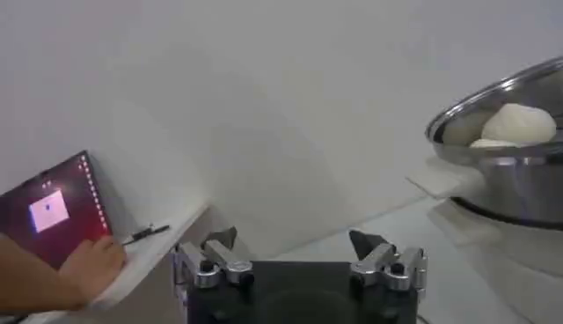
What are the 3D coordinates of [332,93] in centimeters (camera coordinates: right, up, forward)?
(11.1, 14.5, 61.4)

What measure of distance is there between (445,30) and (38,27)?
88.1 cm

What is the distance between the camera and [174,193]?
0.735 metres

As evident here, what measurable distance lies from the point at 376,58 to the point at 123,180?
669 millimetres

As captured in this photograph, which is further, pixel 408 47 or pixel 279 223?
pixel 279 223

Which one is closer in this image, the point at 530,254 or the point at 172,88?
the point at 530,254

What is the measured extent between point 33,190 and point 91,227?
0.210 metres

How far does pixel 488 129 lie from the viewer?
1.231ft

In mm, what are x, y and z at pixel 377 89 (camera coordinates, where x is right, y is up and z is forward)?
(203, 151, 599)

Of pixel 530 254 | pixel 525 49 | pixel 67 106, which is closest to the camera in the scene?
pixel 530 254

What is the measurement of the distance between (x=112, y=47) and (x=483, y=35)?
77.2cm

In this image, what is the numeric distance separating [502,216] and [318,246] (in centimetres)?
46.0

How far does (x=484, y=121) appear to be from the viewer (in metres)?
0.402

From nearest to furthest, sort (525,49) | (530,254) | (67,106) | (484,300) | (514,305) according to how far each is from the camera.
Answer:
(530,254) < (514,305) < (484,300) < (525,49) < (67,106)

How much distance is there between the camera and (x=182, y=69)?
644 mm

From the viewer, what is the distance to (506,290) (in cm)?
32.2

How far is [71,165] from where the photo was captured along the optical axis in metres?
0.741

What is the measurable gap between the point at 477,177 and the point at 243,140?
0.490 meters

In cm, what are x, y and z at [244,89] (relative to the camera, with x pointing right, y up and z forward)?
(-7.6, 16.0, 63.7)

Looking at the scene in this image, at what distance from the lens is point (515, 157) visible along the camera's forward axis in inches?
8.88

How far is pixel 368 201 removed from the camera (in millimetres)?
674

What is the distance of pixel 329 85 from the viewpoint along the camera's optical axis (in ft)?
2.001
